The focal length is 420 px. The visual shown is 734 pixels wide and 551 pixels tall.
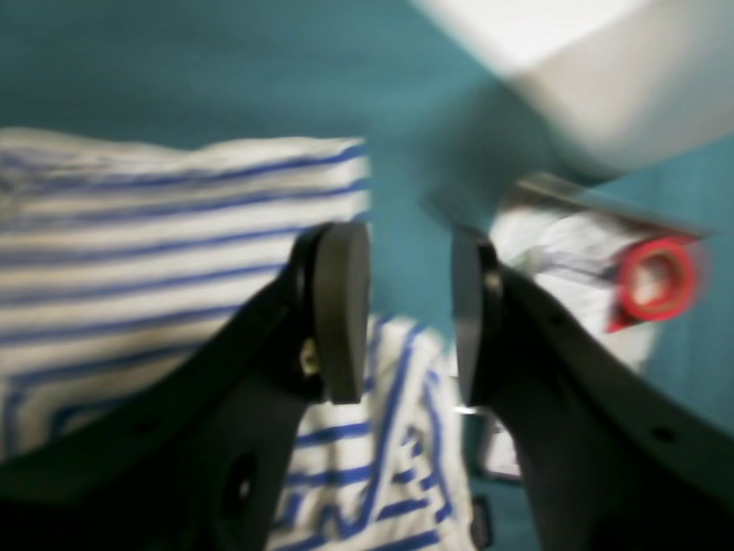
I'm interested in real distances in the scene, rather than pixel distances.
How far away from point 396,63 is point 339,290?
0.17 meters

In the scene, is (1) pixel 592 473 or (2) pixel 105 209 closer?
(1) pixel 592 473

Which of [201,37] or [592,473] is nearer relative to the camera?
[592,473]

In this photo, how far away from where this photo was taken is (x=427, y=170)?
0.22 metres

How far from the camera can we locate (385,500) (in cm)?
21.7

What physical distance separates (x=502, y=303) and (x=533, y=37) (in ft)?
0.64

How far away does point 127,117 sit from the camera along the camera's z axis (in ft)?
0.68

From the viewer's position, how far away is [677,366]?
245mm

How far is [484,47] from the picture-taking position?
0.704 feet

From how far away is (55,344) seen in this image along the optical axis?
209 mm

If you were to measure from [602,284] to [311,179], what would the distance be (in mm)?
164

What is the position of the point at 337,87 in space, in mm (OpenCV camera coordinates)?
(-14, -94, 211)

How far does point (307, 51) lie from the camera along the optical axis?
20.9 cm

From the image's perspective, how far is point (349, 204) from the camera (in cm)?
21.7

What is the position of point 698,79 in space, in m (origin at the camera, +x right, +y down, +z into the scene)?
(0.129, -0.076, 0.150)

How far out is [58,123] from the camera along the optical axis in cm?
20.4

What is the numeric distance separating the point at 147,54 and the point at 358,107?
99 millimetres

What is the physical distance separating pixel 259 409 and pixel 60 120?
7.86 inches

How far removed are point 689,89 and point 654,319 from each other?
0.12 m

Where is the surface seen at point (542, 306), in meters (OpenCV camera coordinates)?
(0.035, 0.006, 0.081)

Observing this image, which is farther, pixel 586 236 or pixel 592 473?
pixel 586 236
